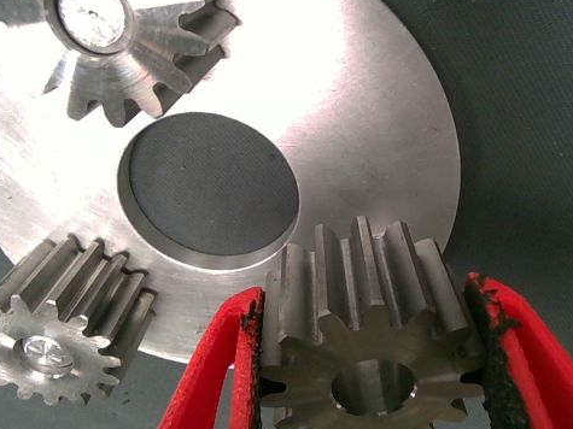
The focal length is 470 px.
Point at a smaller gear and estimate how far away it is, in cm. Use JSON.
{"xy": [59, 328], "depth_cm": 11.7}
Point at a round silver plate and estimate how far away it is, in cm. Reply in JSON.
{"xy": [322, 71], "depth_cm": 11.2}
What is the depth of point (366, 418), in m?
0.090
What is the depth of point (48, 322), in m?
0.116
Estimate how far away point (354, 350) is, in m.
0.080
